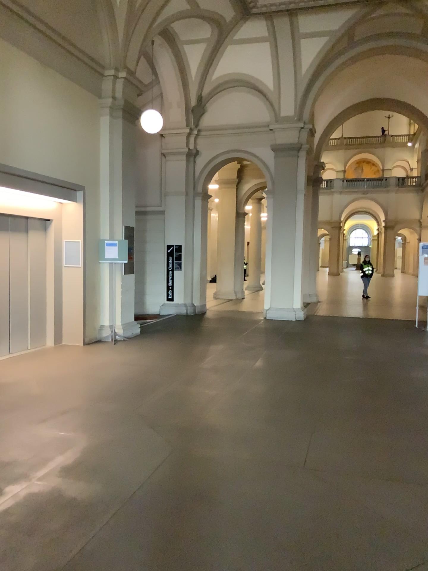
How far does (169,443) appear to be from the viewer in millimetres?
3844

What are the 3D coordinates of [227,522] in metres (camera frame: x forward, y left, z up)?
(2.77, -0.08, -1.42)

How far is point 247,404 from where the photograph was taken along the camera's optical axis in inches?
191

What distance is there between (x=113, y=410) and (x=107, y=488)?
4.77 feet

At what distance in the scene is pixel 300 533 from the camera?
2.67 meters

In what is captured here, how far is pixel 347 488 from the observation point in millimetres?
3186

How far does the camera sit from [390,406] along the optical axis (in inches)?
190

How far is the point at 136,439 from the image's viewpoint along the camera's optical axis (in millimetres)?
3916

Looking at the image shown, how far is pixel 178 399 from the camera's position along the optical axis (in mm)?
4934

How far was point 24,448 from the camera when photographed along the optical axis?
3.69 m

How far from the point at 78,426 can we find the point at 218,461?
137cm

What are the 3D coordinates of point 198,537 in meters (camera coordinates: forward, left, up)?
(2.62, 0.08, -1.43)

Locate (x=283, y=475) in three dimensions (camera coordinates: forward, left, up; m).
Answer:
(3.35, -0.49, -1.38)

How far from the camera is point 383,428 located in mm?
4266
